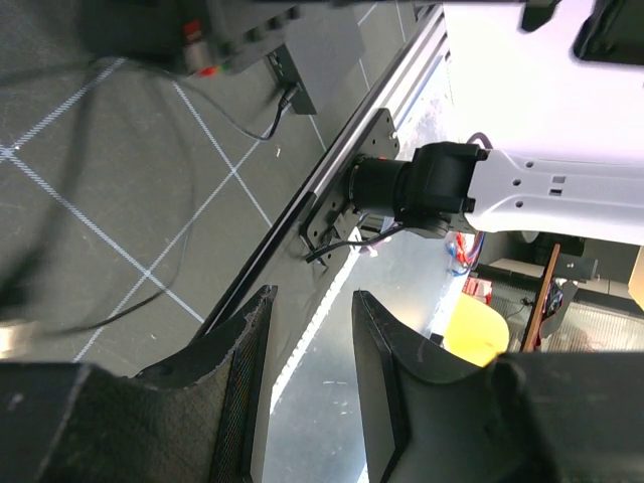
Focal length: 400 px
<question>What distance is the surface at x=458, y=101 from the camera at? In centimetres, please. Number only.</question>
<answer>67.2</answer>
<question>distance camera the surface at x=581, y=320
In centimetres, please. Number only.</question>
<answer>327.4</answer>
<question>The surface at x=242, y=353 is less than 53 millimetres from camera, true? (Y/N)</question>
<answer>N</answer>
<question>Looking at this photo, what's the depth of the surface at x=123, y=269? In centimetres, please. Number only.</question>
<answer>26.1</answer>
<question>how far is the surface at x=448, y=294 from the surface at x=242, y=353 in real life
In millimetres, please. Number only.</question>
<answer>813</answer>
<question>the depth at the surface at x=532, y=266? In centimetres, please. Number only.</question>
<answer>358.2</answer>
